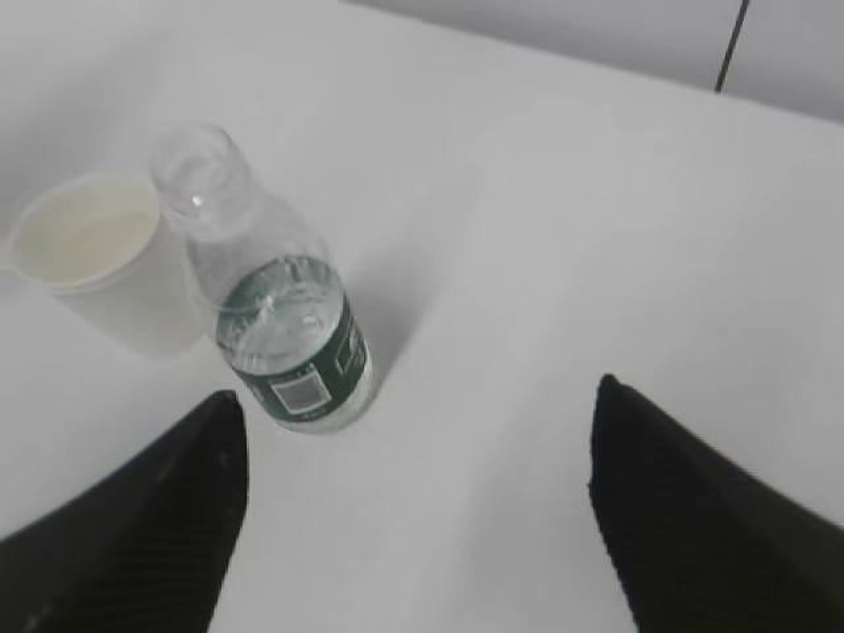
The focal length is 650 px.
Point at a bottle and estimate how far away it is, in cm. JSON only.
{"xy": [265, 286], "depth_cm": 25.0}
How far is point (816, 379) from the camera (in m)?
0.326
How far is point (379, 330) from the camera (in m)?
0.373
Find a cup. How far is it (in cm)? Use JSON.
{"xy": [92, 240], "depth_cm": 34.2}
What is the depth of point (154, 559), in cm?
8.2
